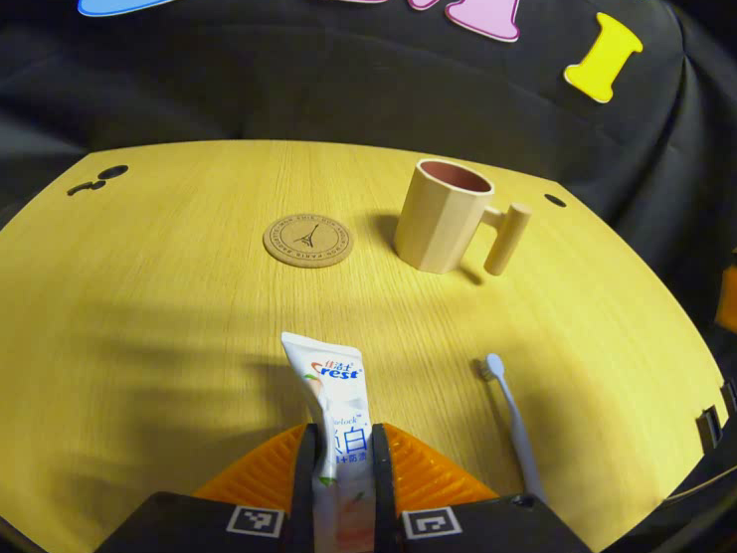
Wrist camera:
How far is point 142,91 from me, looking through this camera? 33.4 cm
Of point 255,406 and point 540,402, which lies nearer to the camera? point 255,406
point 503,163 vs point 406,120, which is further away point 503,163
10 cm — is point 402,339 closer than that to the camera? nope
How much distance separates the camera from point 386,342? 23.9 cm
Kindly provide the distance between point 255,406 and point 142,91. 55.4 cm
